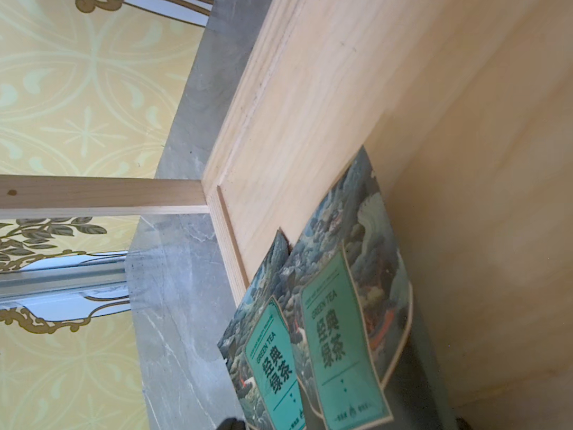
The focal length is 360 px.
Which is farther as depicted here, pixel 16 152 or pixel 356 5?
pixel 16 152

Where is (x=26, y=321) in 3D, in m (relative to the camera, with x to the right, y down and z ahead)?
(-0.385, 0.152, 0.597)

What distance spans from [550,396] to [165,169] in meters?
0.39

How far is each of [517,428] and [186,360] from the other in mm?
349

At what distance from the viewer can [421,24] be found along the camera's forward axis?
0.10m

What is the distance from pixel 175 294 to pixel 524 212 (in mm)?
365

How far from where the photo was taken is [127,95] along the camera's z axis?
1.227ft

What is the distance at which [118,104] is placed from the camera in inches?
15.01

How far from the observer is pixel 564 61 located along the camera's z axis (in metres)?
0.07

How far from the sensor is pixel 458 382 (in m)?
0.09

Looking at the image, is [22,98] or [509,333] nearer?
[509,333]

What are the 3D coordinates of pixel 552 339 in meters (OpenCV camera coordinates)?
(0.062, 0.027, 0.074)

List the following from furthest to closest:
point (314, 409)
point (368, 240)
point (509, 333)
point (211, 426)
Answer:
point (211, 426) > point (314, 409) > point (368, 240) > point (509, 333)

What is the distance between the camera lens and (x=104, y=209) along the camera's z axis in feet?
0.70

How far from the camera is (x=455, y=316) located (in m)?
0.09

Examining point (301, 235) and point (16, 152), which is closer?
point (301, 235)

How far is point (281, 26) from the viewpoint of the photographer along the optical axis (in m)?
0.16

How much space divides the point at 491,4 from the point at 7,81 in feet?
1.24

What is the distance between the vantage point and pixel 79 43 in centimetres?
32.2

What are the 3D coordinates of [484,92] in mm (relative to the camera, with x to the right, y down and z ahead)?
(51, -29, 87)

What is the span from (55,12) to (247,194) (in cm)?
21.9

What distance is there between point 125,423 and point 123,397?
3.6cm

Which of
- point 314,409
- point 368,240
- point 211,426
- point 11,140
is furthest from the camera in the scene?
point 11,140
